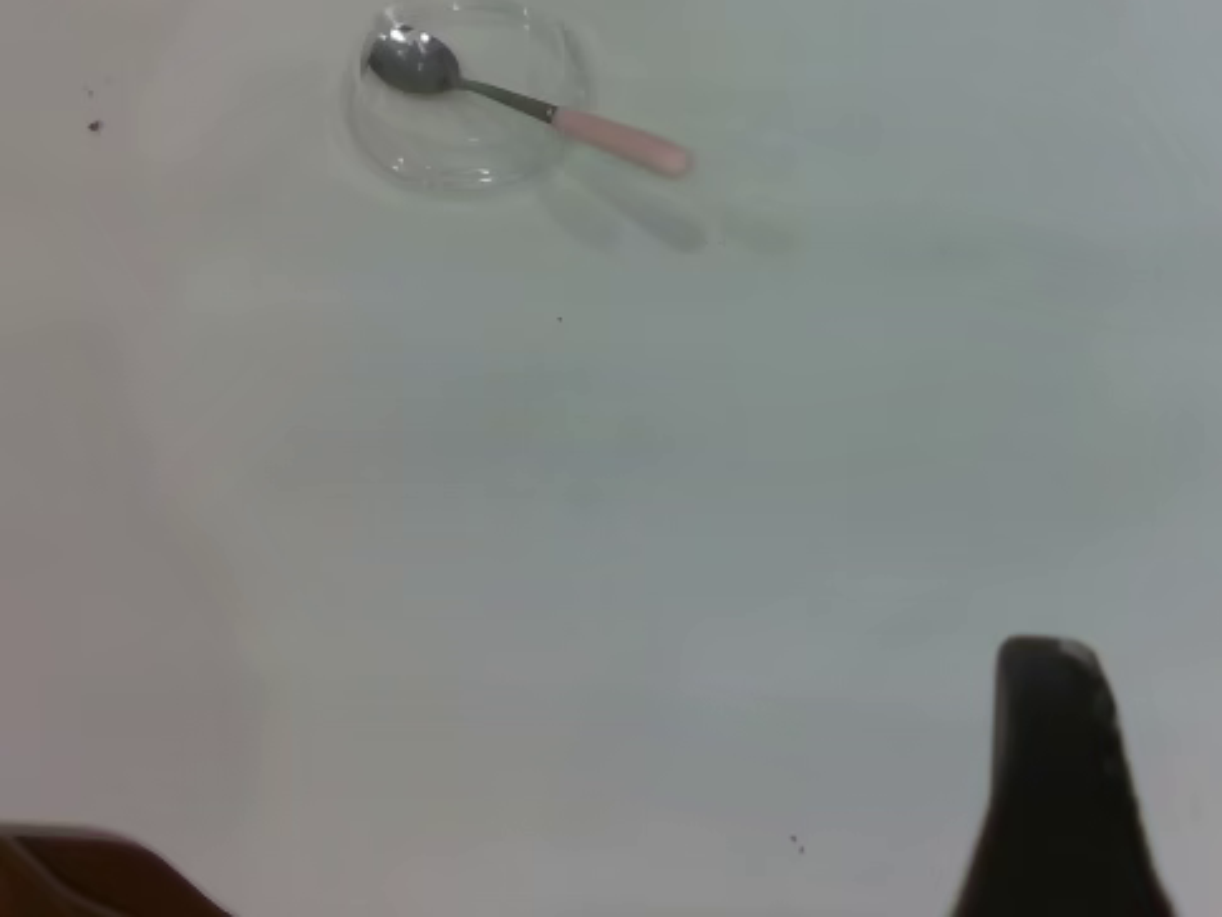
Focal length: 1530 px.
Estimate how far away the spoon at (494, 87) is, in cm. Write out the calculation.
Physical span: about 11.9 cm
Opposite edges: (370, 47), (682, 147)
Span in the image = sqrt((682 - 370)^2 + (147 - 47)^2) = 328 px
Depth = focal length * physical span / span in the image = 1530 * 11.9 / 328 = 55.5 cm
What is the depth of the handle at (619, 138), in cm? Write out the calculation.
Physical span: about 5.3 cm
Opposite edges: (555, 112), (690, 167)
Span in the image = sqrt((690 - 555)^2 + (167 - 112)^2) = 146 px
Depth = focal length * physical span / span in the image = 1530 * 5.3 / 146 = 55.5 cm
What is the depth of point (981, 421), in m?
0.494
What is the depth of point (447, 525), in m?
0.472
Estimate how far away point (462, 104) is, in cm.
54.3
